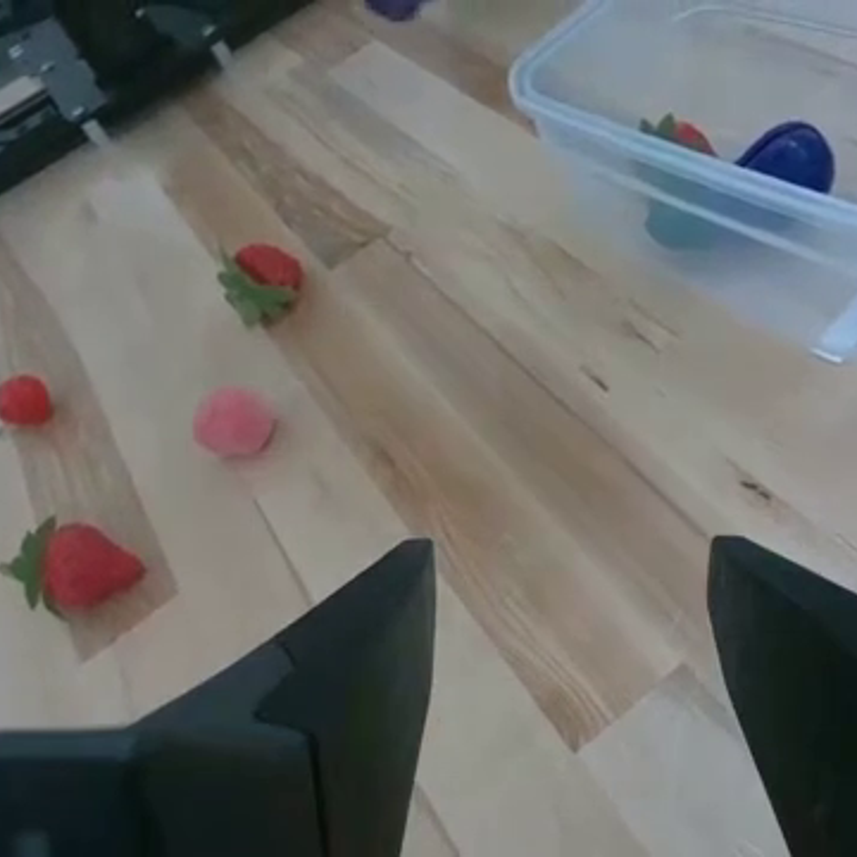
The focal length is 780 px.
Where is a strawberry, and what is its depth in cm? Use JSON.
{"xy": [72, 570], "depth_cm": 29.8}
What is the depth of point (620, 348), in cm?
31.6
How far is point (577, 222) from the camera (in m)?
0.367
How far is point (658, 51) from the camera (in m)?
0.333
